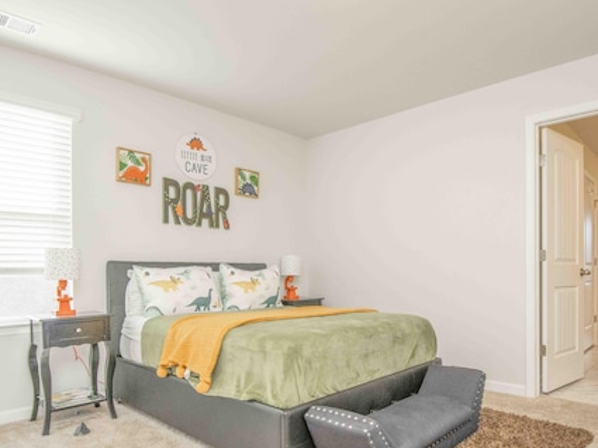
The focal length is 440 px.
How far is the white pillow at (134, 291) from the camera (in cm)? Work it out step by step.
Edge pixels: (133, 266), (134, 316)
Real size ≈ 38.0 cm
Size in pixels = √((134 − 133)² + (316 − 266)²) = 50 px
Distance from the camera = focal length × real size / size in pixels = 440 × 38.0 / 50 = 334.4 cm
